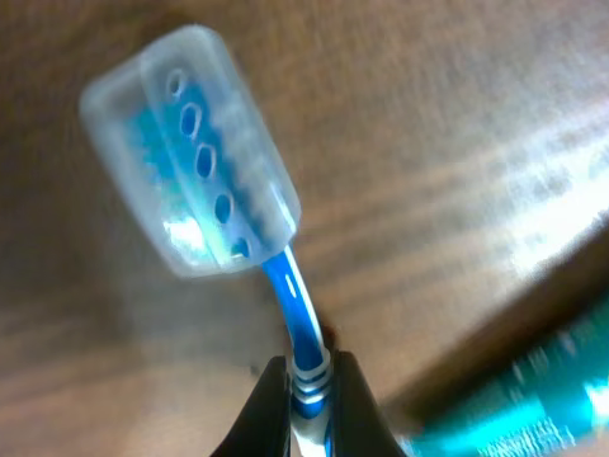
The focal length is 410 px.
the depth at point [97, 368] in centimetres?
10.6
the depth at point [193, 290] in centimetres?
9.3
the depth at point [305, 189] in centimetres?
8.1
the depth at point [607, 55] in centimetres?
6.8
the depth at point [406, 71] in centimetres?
7.0
